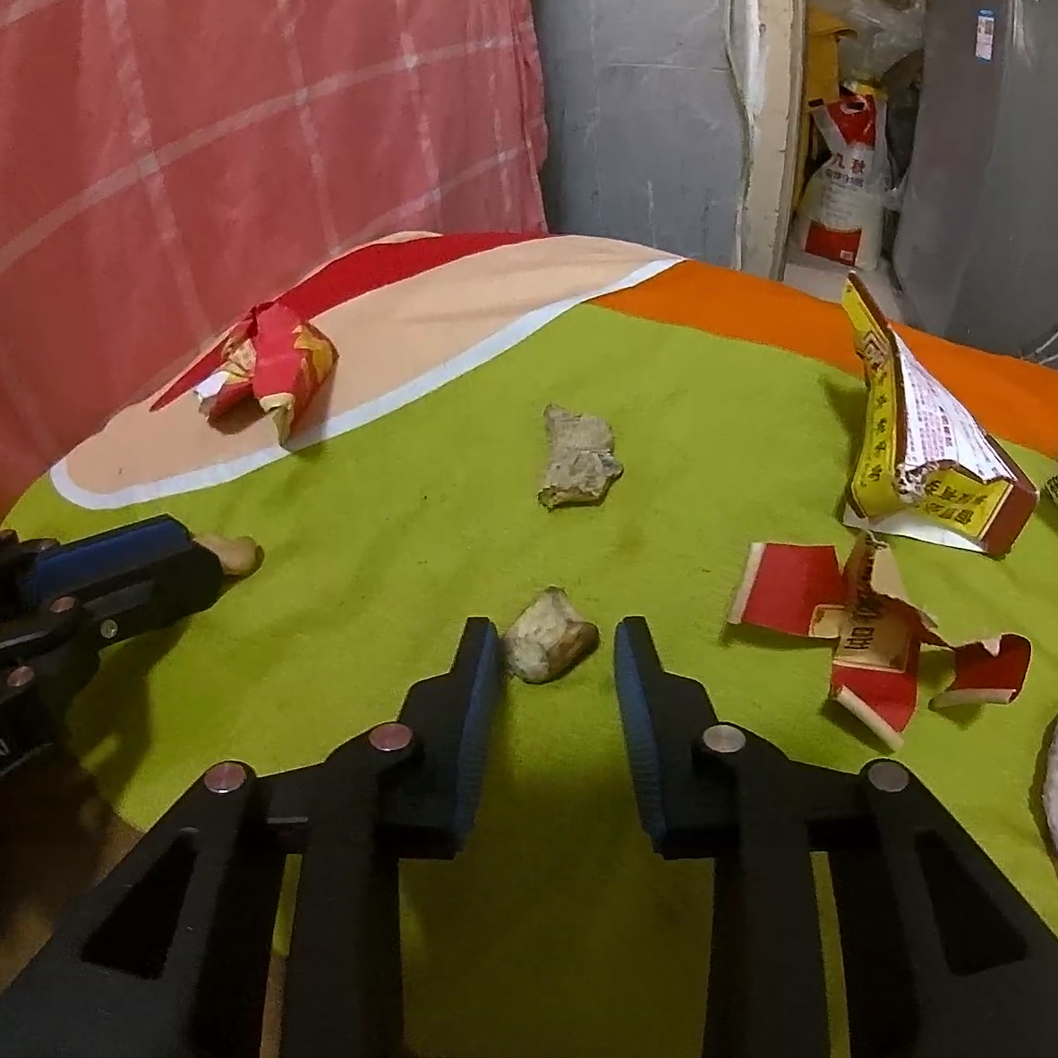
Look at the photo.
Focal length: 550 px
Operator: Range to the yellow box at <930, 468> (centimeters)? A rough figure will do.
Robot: 11 centimeters
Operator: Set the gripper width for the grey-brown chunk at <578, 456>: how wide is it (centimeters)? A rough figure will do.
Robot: 2 centimeters
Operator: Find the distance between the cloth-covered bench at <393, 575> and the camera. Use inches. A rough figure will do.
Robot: 5 inches
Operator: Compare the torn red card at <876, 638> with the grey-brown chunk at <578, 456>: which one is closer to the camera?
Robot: the torn red card
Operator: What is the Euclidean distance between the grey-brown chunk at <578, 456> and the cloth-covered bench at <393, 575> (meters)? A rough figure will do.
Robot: 0.06 meters
